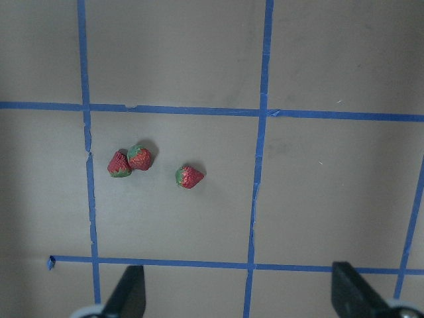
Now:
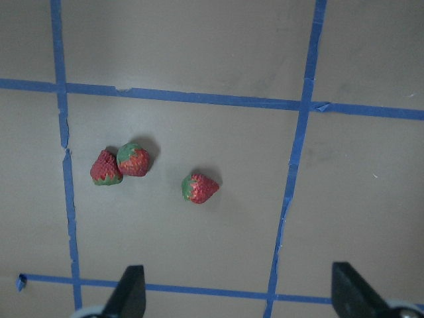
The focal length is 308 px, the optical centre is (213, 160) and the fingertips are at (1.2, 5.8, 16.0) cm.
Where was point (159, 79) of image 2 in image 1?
[156, 98]
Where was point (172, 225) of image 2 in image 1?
[169, 208]
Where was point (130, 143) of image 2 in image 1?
[137, 145]
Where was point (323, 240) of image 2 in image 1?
[287, 216]
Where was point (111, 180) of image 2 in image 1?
[123, 172]
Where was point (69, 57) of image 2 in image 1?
[92, 85]
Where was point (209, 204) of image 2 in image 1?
[196, 189]
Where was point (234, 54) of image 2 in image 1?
[209, 78]
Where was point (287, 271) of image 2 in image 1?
[262, 243]
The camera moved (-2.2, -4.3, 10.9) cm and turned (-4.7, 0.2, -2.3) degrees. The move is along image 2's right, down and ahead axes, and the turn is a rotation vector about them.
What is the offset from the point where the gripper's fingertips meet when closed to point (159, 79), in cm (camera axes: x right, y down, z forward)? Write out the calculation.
Match in image 1: (156, 98)
Lens distortion: small, but the parallax is too slight for a reliable depth
Depth ≈ 29.9 cm
Right of the camera = (x − centre x) × depth ÷ focal length = (159 − 213) × 29.9 ÷ 308 = -5.2 cm
Down from the camera = (y − centre y) × depth ÷ focal length = (79 − 160) × 29.9 ÷ 308 = -7.9 cm
Offset = (right, down, depth) − fingertips = (-5.2, -7.9, 29.9) − (1.2, 5.8, 16.0) = (-6.4, -13.7, 13.9) cm
Between the fingers? no
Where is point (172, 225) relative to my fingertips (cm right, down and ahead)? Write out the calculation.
Match in image 1: (169, 208)
Lens distortion: small
Corrected for the turn = (169, 208) rotated by (4.7, -0.2, 2.3) degrees = (167, 181)
Shift in y = 181 − 225 = -44 px
Pixels from centre = 181 − 160 = 21 px
Depth = (focal length × move down − pixels from centre × move ahead) ÷ shift = (308 × (-4.3) − 21 × 10.9) ÷ (-44) = (-1324.4 − 228.9) ÷ (-44) = -1553.3 ÷ (-44) = 35.3 cm
Right of the camera = (x − centre x) × depth ÷ focal length = (172 − 213) × 35.3 ÷ 308 = -4.7 cm
Down from the camera = (y − centre y) × depth ÷ focal length = (225 − 160) × 35.3 ÷ 308 = 7.4 cm
Offset = (right, down, depth) − fingertips = (-4.7, 7.4, 35.3) − (1.2, 5.8, 16.0) = (-5.9, 1.6, 19.3) cm
Between the fingers? no
